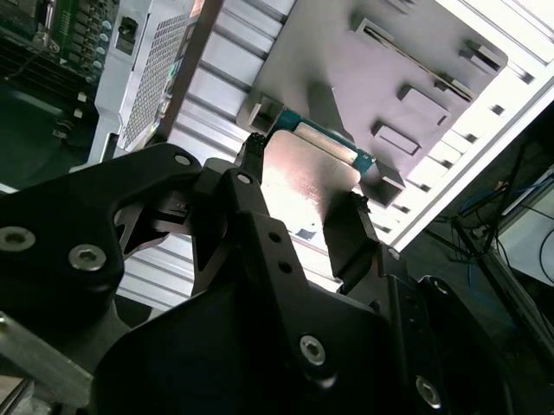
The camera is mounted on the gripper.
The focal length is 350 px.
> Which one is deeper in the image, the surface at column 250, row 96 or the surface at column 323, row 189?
The surface at column 250, row 96.
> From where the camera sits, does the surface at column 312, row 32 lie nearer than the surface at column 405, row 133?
Yep.
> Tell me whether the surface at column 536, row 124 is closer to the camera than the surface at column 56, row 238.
Nope.
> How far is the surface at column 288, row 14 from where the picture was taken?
Approx. 13.3 inches.
